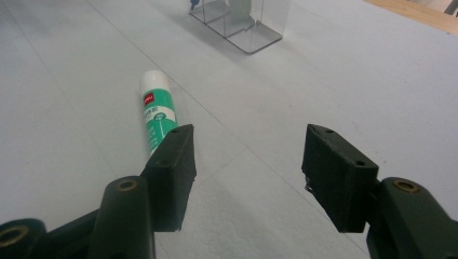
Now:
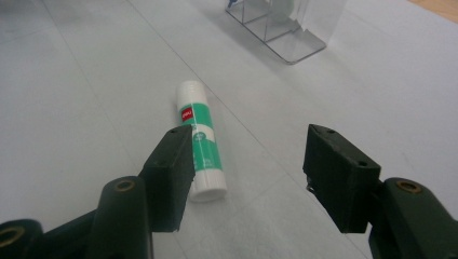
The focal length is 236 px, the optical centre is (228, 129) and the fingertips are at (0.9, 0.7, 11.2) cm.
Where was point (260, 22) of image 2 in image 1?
[221, 21]
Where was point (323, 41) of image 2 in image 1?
[279, 33]
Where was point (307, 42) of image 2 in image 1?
[264, 35]
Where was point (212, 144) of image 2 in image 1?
[172, 123]
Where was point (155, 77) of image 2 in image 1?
[121, 73]
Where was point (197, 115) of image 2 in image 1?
[158, 100]
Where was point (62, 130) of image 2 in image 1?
[28, 126]
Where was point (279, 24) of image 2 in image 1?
[238, 21]
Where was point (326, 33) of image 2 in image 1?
[282, 27]
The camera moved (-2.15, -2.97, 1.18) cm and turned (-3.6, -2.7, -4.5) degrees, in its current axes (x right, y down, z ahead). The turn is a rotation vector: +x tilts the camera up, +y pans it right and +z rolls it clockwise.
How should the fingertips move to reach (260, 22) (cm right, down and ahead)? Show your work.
Same point in image 1: (221, 21)
Lens distortion: small
Without the rotation = (221, 21) rotated by (3.6, 2.7, 4.5) degrees = (241, 3)
Disparity in x = 241 - 260 = -19 px
Pixels from centre = 241 - 228 = 13 px
Depth = (focal length * move right - pixels from centre * move ahead) / disparity = (236 * (-2.15) - 13 * 1.18) / (-19) = (-507.4 - 15.34) / (-19) = -522.74 / (-19) = 27.5 cm
Right of the camera = (x - centre x) * depth / focal length = (260 - 228) * 27.5 / 236 = 3.7 cm
Down from the camera = (y - centre y) * depth / focal length = (22 - 129) * 27.5 / 236 = -12.5 cm
From the fingertips = (right, down, depth) - fingertips = (3.7, -12.5, 27.5) - (0.9, 0.7, 11.2) = (2.8, -13.2, 16.3) cm
Between the fingers? no
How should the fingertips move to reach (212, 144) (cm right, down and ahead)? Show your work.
Same point in image 1: (172, 123)
Lens distortion: small
Without the rotation = (172, 123) rotated by (3.6, 2.7, 4.5) degrees = (185, 104)
Disparity in y = 104 - 144 = -40 px
Pixels from centre = 104 - 129 = -25 px
Depth = (focal length * move down - pixels from centre * move ahead) / disparity = (236 * (-2.97) - (-25) * 1.18) / (-40) = (-700.92 - (-29.5)) / (-40) = -671.42 / (-40) = 16.8 cm
Right of the camera = (x - centre x) * depth / focal length = (212 - 228) * 16.8 / 236 = -1.1 cm
Down from the camera = (y - centre y) * depth / focal length = (144 - 129) * 16.8 / 236 = 1.1 cm
From the fingertips = (right, down, depth) - fingertips = (-1.1, 1.1, 16.8) - (0.9, 0.7, 11.2) = (-2.0, 0.4, 5.6) cm
Between the fingers? no
